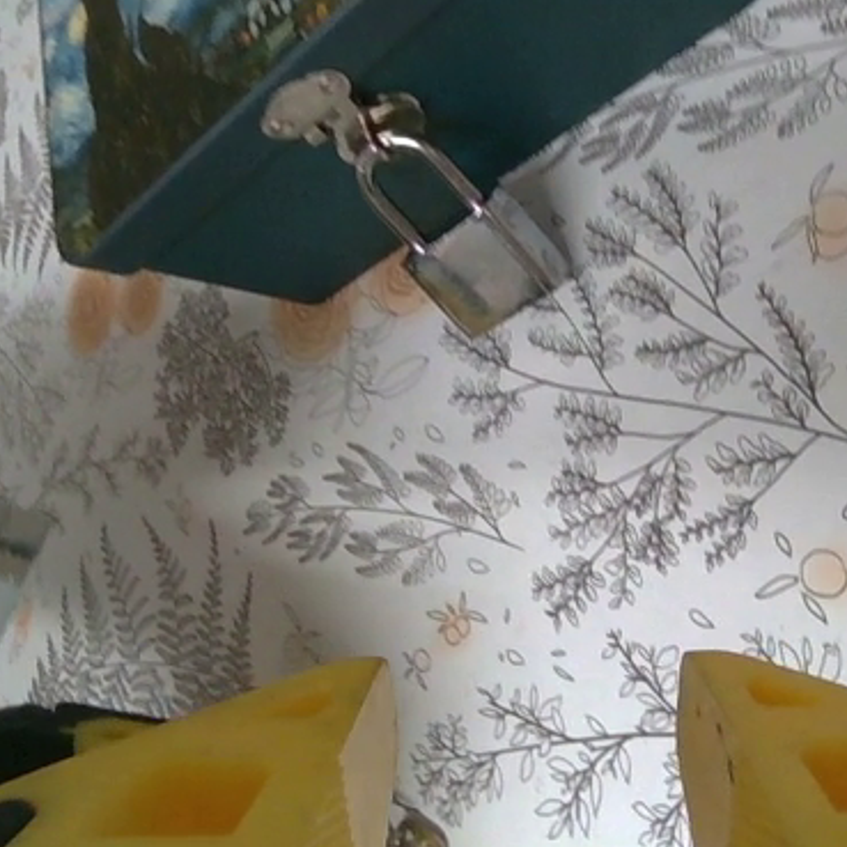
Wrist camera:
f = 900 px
### In the camera view, is neither 'the gripper is left of the bright hasp @ (x=324, y=113)' nor 'the bright hasp @ (x=324, y=113) is right of the gripper' false?
Options: yes | no
no

### Reading across the image the way English is read, which one comes earlier, the bright hasp @ (x=324, y=113) or the small silvery-grey metal padlock @ (x=478, y=262)?
Options: the small silvery-grey metal padlock | the bright hasp
the bright hasp

